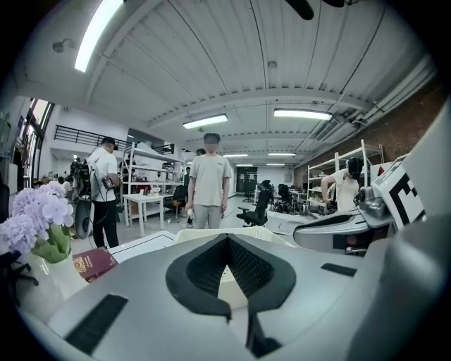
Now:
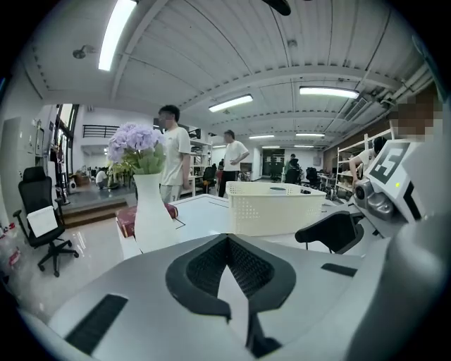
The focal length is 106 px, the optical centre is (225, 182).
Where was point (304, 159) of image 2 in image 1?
[276, 176]
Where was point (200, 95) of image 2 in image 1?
[175, 110]
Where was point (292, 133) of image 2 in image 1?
[264, 153]
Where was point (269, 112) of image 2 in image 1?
[243, 132]
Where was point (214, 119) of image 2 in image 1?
[188, 136]
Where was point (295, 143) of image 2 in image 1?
[267, 161]
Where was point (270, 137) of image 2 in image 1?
[244, 156]
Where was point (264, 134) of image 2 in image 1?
[238, 153]
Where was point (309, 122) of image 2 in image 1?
[280, 142]
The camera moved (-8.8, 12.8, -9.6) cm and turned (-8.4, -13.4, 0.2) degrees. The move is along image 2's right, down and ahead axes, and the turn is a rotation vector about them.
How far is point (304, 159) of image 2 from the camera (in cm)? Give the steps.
In image 1: (276, 176)
Lens distortion: too large to triangulate
Depth by eye ≈ 462.2 cm
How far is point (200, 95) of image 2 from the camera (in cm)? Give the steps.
In image 1: (175, 110)
Lens distortion: too large to triangulate
Depth by eye ≈ 228.5 cm
